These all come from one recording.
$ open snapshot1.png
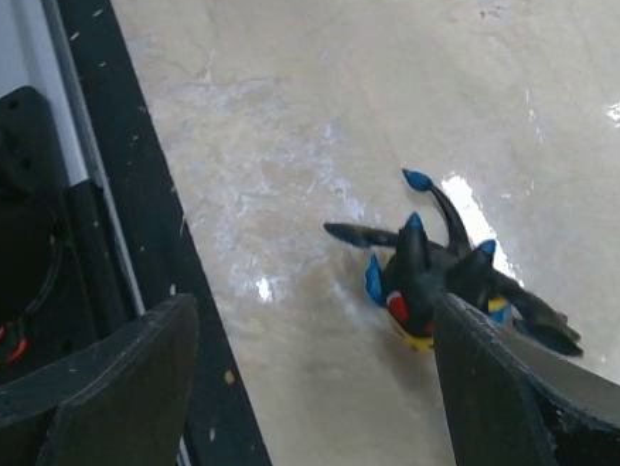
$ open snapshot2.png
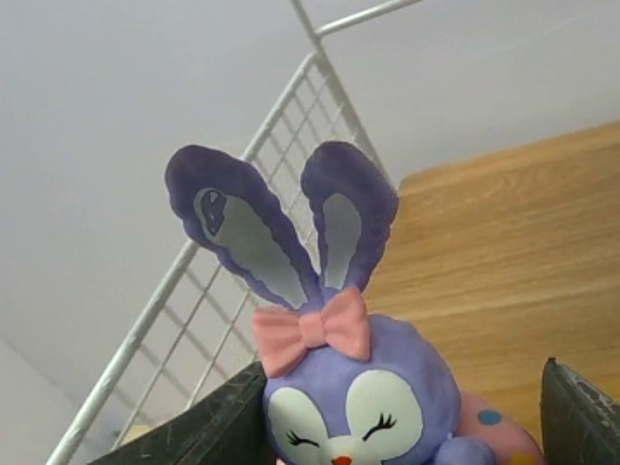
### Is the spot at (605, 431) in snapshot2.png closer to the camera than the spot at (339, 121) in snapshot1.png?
Yes.

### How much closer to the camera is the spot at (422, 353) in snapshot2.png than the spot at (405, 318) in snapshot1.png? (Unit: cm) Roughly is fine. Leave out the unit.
5

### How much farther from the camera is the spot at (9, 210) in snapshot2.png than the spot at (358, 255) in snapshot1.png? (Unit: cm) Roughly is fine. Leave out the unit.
31

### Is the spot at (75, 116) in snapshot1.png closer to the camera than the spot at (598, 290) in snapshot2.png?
No.

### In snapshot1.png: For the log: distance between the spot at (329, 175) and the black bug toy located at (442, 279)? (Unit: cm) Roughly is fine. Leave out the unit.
10

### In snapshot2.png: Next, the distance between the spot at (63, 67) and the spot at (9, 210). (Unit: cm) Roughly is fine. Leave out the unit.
14

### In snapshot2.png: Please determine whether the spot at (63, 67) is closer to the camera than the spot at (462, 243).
No.

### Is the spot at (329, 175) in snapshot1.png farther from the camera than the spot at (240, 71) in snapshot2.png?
No.

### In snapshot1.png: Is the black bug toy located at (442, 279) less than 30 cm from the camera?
Yes.

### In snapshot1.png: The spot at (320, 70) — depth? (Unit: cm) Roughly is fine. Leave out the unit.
27

